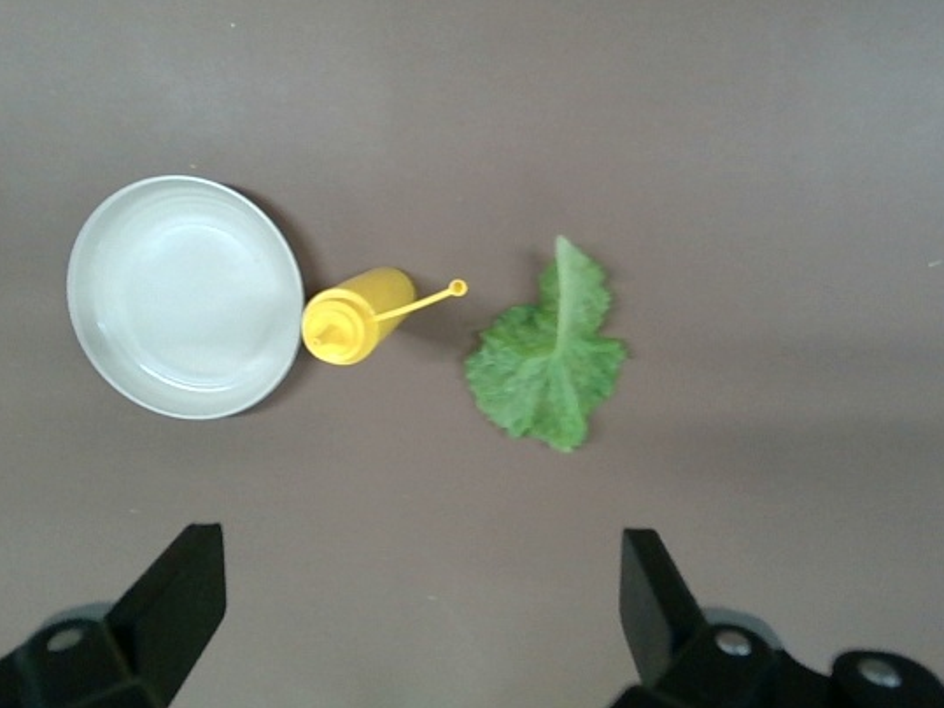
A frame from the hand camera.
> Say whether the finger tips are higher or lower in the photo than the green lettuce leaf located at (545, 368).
lower
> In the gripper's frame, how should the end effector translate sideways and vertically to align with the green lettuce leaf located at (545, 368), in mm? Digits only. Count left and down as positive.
[-69, +37]
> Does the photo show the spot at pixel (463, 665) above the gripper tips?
no
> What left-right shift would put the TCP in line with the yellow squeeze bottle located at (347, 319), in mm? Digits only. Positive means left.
+61
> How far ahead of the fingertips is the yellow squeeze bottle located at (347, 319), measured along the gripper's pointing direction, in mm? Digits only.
241
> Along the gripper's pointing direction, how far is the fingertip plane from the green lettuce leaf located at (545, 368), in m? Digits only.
0.356
